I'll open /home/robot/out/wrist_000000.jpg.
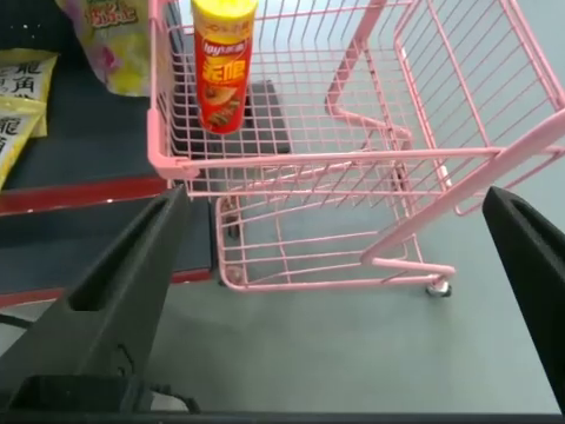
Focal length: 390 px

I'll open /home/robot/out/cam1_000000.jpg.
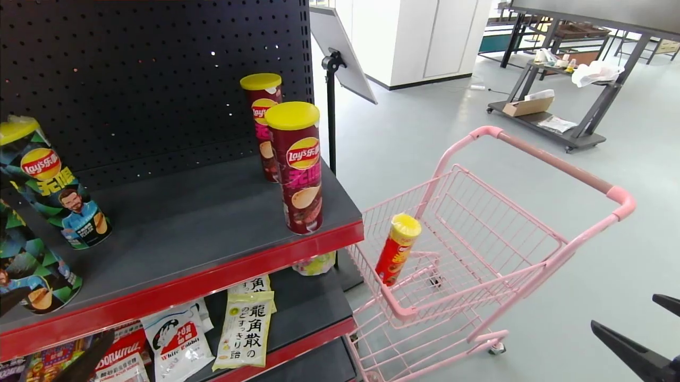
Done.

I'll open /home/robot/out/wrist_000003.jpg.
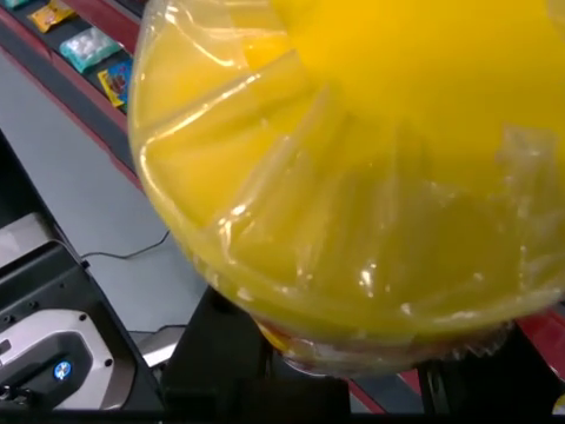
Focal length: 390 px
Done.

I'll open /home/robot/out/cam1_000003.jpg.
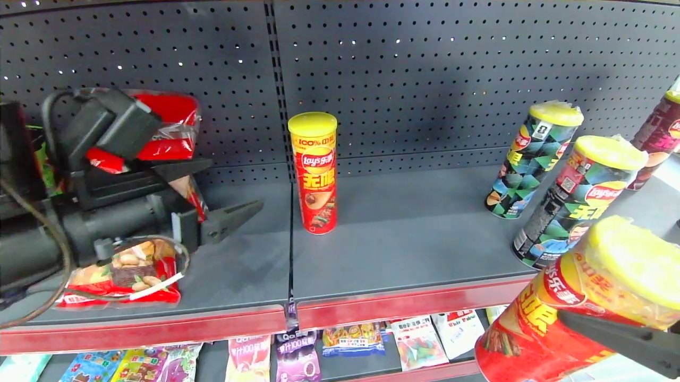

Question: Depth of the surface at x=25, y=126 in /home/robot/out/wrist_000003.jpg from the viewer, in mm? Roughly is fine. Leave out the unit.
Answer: 1617

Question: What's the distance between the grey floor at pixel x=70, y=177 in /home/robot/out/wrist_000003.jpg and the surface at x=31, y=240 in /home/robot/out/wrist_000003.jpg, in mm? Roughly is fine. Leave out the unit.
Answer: 1167

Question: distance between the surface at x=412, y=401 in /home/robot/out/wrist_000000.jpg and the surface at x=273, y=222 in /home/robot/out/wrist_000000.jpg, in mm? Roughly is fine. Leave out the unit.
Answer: 609

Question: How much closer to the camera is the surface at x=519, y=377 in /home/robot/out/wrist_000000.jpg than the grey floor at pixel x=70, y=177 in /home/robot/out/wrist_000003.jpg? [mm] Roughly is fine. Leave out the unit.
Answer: 492

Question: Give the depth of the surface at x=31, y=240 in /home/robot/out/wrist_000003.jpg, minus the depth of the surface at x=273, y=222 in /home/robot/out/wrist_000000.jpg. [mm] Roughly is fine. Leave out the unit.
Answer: -705

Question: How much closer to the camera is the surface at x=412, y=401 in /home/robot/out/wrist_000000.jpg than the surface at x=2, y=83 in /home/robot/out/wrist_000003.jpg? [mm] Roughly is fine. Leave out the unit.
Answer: 764

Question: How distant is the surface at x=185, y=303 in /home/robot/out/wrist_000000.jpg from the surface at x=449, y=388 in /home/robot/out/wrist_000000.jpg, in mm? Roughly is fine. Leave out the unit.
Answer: 739

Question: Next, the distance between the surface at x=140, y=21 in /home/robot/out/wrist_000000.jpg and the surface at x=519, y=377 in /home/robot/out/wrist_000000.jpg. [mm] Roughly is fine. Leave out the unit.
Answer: 1194

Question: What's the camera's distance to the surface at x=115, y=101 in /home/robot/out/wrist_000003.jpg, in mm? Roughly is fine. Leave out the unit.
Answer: 940

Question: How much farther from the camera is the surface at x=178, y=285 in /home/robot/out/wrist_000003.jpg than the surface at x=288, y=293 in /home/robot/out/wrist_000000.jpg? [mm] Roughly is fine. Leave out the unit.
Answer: 170

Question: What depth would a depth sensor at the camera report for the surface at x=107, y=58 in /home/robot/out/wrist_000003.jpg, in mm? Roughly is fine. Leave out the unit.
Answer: 1014

